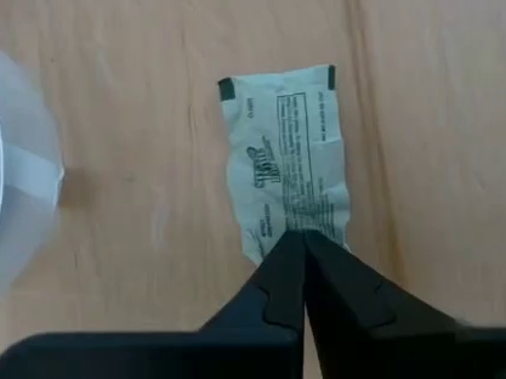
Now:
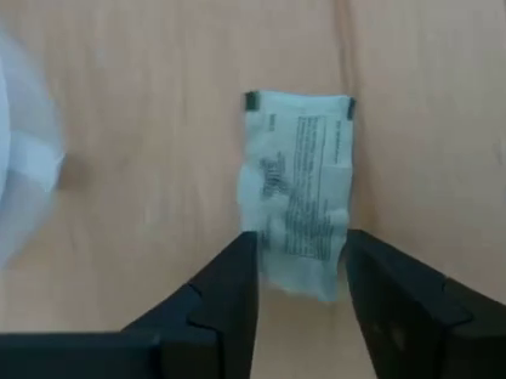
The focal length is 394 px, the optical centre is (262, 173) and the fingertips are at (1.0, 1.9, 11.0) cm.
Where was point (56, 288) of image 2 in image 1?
[65, 307]
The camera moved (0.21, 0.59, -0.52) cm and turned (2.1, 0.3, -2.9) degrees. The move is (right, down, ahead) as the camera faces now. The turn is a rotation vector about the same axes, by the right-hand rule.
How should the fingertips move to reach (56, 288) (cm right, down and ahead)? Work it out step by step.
Match in image 1: (65, 307)
Lens distortion: small
With the camera's turn undone = (65, 307) rotated by (-2.1, -0.3, 2.9) degrees = (53, 313)
Shift in y = 313 - 288 = 25 px
Pixels from centre = 313 - 173 = 140 px
Depth = (focal length · move down - pixels from centre · move ahead) / shift = (394 · 0.59 - 140 · (-0.52)) / 25 = (232.46 - (-72.8)) / 25 = 305.26 / 25 = 12.2 cm
Right of the camera = (x - centre x) · depth / focal length = (56 - 262) · 12.2 / 394 = -6.4 cm
Down from the camera = (y - centre y) · depth / focal length = (288 - 173) · 12.2 / 394 = 3.6 cm
From the fingertips = (right, down, depth) - fingertips = (-6.4, 3.6, 12.2) - (1.0, 1.9, 11.0) = (-7.4, 1.7, 1.2) cm
If I closed now, would that point be between the fingertips? no
